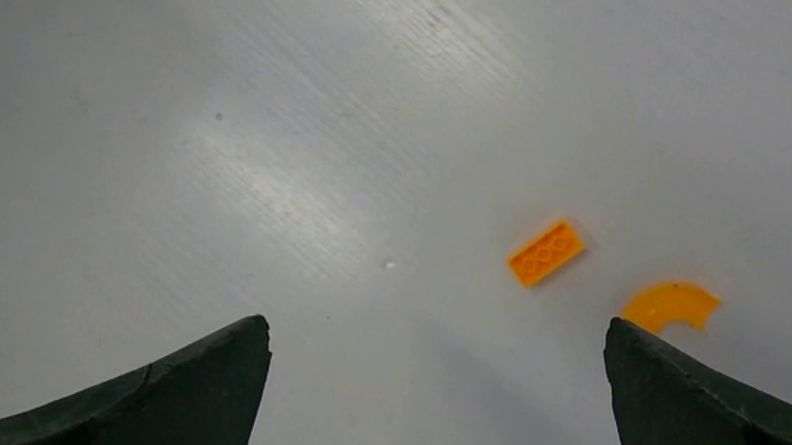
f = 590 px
What is the depth gap between the gripper fingertips and the small orange block @ x=558, y=245, along the approach direction only, in m? Use a full sentence. Counting only the direction the gripper points, the small orange block @ x=558, y=245 is ahead of the jaw tips by 0.088 m.
Looking at the image, how far left or right of the fingertips is the small orange block @ x=558, y=245, in m? Use a full sentence. The left/right displacement of the small orange block @ x=558, y=245 relative to the tool tip is 0.049 m right.
How far does the orange curved lego @ x=665, y=302 sit to either side of the jaws, in m? Use a full sentence. With respect to the gripper tips, the lateral displacement of the orange curved lego @ x=665, y=302 is 0.096 m right.
What's the z-distance of the orange curved lego @ x=665, y=302 from the camera, in m? Use a full sentence. The distance between the lens and the orange curved lego @ x=665, y=302 is 0.257 m.
